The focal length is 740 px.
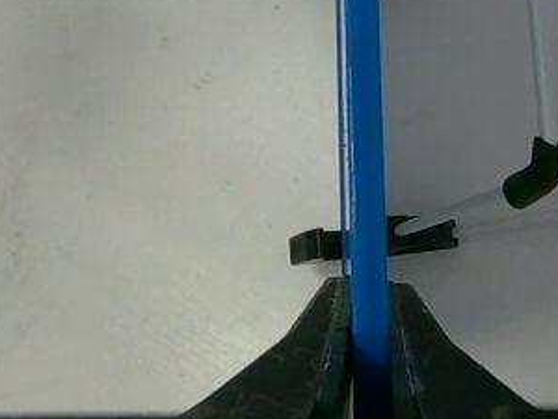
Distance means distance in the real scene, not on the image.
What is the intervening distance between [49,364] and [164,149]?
134 mm

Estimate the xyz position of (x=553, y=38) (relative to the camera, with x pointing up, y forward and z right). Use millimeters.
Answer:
(75, 308, 120)

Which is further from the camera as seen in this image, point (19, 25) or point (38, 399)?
point (19, 25)

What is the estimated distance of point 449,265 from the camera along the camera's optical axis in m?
0.32

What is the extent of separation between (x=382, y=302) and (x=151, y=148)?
1.018 feet

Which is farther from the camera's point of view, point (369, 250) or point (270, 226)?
point (270, 226)

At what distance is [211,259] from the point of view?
37.9cm

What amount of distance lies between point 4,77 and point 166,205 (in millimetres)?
155

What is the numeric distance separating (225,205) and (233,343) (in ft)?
0.23

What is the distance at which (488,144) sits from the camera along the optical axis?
316 millimetres

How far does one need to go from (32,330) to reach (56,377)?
3.2cm

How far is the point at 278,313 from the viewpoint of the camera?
0.35m

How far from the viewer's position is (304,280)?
0.35m

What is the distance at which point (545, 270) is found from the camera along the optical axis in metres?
0.30

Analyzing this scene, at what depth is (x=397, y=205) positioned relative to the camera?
1.091ft

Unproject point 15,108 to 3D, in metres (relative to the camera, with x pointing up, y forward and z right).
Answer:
(0.061, 0.464, -0.158)

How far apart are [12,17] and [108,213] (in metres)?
0.16

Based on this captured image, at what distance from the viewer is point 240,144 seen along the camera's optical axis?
1.247 ft

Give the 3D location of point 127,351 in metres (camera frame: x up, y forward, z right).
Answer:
(-0.073, 0.395, -0.078)

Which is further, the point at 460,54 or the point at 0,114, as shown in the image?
the point at 0,114

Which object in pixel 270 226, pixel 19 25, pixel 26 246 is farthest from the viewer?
pixel 19 25

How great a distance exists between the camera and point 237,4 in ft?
1.30

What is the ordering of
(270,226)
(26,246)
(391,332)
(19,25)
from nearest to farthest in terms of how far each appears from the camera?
1. (391,332)
2. (270,226)
3. (26,246)
4. (19,25)
